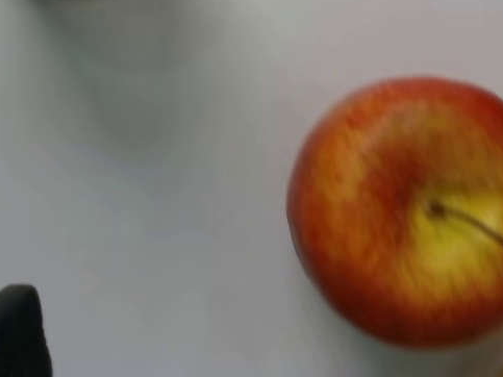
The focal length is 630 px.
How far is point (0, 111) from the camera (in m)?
0.230
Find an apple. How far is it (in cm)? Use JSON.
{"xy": [422, 208], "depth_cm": 16.8}
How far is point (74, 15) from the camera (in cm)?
22.9
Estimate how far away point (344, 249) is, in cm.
16.1
